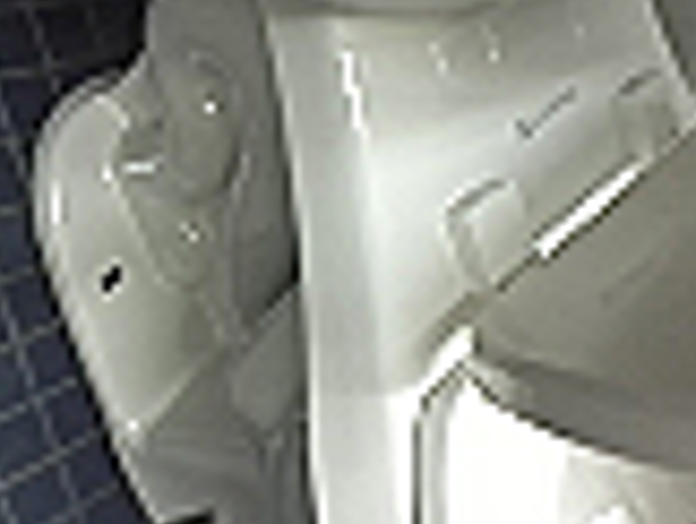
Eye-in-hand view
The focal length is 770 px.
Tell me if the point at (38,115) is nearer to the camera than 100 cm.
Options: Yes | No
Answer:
Yes
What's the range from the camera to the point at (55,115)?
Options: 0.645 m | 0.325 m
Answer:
0.645 m
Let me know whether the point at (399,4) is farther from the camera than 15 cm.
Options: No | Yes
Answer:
Yes
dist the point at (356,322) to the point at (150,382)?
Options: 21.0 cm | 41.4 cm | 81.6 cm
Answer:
41.4 cm
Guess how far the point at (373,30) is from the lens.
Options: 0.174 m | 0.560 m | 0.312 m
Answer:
0.312 m
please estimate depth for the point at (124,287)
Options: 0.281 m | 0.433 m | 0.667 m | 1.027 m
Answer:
0.667 m
